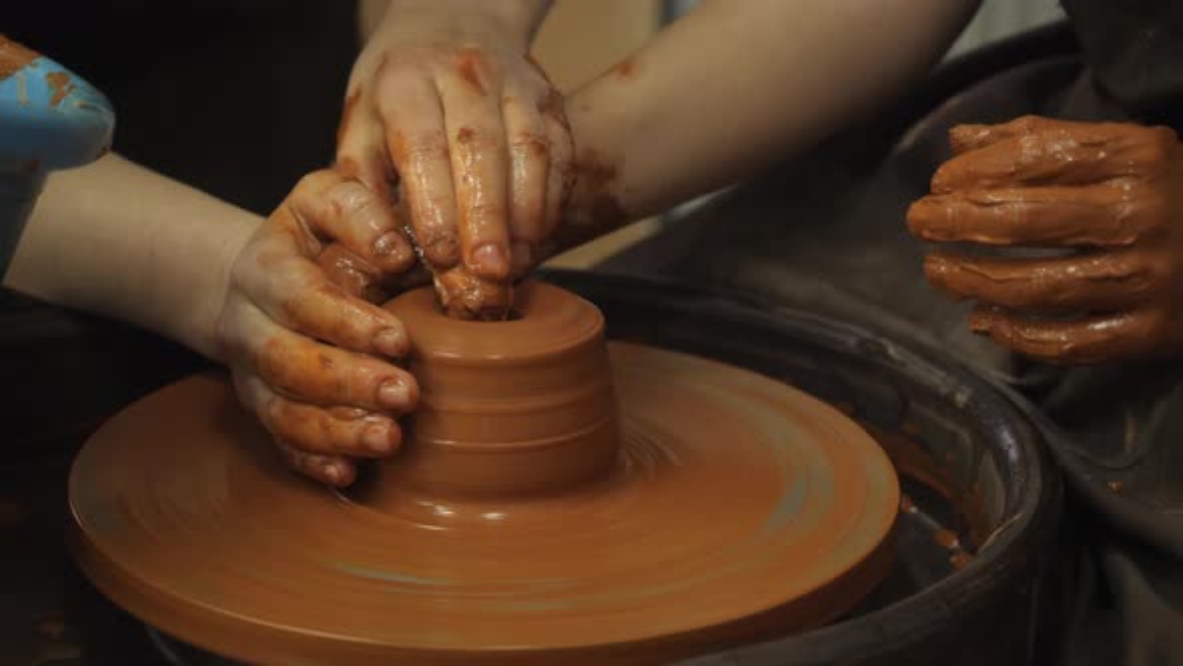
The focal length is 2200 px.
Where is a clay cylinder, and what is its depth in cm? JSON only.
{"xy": [506, 400], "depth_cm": 96.0}
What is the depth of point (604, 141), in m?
1.161
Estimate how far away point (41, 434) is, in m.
1.114
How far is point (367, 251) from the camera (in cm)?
97.5
